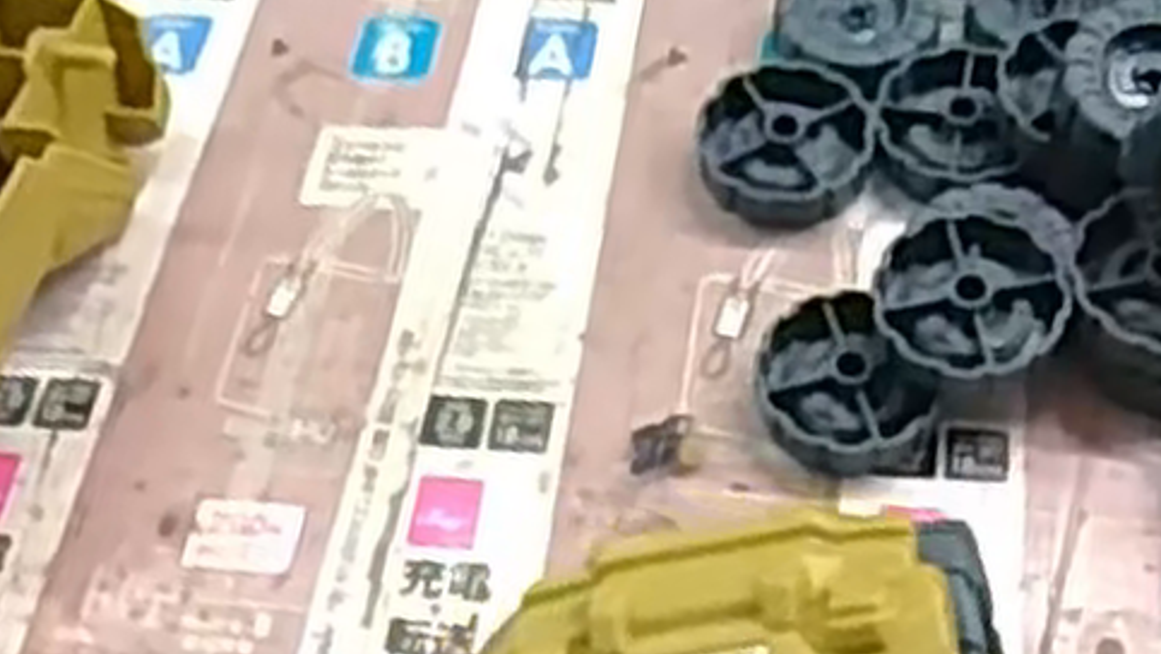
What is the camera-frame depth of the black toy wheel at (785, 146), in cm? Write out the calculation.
Edge pixels: (695, 146), (874, 146)
Actual size parallel to the image plane ≈ 4.0 cm
Size in pixels = 874 - 695 = 179 px
Focal length ≈ 1880 px
Depth = focal length * actual size / size in pixels = 1880 * 4.0 / 179 = 42.0 cm
